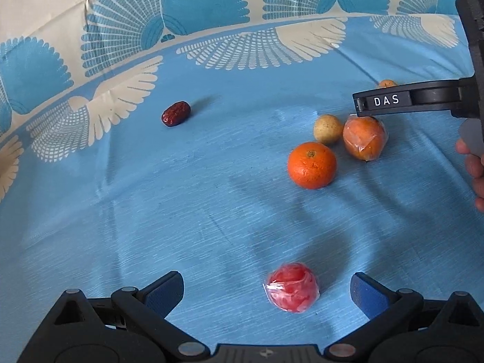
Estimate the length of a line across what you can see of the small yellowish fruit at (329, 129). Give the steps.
Physical size ≈ 2.5 cm
Opposite edges: (313, 126), (342, 132)
Size in the image = sqrt((342 - 313)^2 + (132 - 126)^2) = 30 px
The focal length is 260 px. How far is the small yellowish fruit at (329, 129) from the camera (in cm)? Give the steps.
Distance = focal length * physical size / size in the image = 260 * 2.5 / 30 = 21.7 cm
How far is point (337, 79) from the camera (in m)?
0.260
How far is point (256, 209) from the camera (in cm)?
19.6
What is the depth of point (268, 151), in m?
0.219
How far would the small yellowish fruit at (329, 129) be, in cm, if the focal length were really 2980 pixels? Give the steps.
Distance = focal length * physical size / size in the image = 2980 * 2.5 / 30 = 248.3 cm
